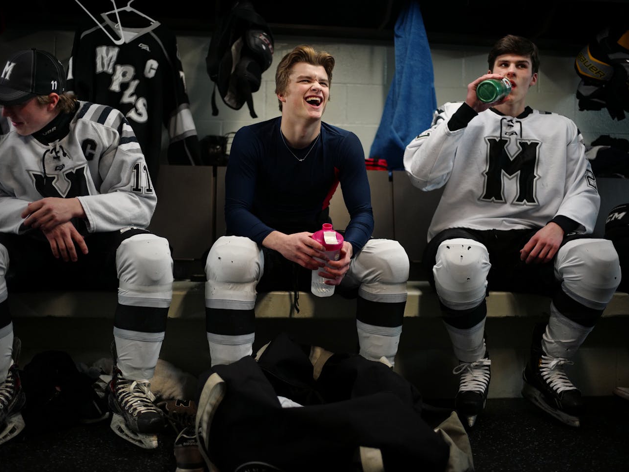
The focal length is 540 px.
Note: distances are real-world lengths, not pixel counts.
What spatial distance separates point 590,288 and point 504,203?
41 centimetres

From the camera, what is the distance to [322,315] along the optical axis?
1.65 meters

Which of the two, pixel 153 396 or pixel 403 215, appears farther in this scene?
pixel 403 215

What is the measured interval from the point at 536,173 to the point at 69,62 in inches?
70.5

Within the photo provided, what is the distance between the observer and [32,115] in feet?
4.93

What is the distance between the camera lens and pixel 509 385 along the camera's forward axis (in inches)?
76.4

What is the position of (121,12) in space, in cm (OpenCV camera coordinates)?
(-80, -93, 223)

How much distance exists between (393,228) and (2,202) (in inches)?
54.1

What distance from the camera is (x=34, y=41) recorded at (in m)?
2.36

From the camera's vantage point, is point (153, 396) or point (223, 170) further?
point (223, 170)

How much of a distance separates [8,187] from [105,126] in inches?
12.6

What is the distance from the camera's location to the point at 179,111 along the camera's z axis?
7.23 ft

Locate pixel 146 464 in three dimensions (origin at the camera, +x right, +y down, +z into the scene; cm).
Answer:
(-38, 52, 123)

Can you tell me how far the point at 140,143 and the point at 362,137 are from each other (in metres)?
1.04

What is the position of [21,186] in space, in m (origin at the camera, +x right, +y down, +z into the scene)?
(-0.83, -0.14, 1.52)

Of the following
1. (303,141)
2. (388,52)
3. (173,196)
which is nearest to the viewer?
(303,141)

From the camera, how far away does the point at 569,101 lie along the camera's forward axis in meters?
2.68

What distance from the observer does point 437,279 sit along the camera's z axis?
157 cm

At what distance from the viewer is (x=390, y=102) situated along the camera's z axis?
244 cm

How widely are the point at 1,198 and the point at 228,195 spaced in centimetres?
63

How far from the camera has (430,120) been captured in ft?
7.86

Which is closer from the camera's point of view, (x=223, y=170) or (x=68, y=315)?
(x=68, y=315)

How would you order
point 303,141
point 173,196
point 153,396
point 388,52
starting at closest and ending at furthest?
point 153,396 < point 303,141 < point 173,196 < point 388,52
